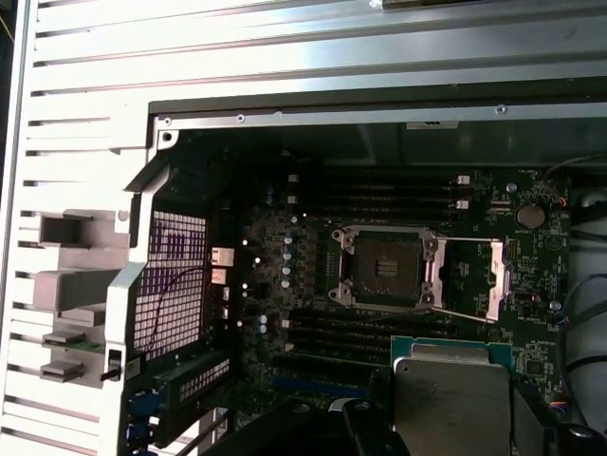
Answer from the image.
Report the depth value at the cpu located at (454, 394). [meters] 0.135 m from the camera.
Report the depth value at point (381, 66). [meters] 0.343 m from the camera.
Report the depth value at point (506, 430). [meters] 0.127 m from the camera.
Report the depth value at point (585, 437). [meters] 0.098 m from the camera.
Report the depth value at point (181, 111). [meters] 0.211 m from the camera.
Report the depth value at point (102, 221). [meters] 0.405 m from the camera.
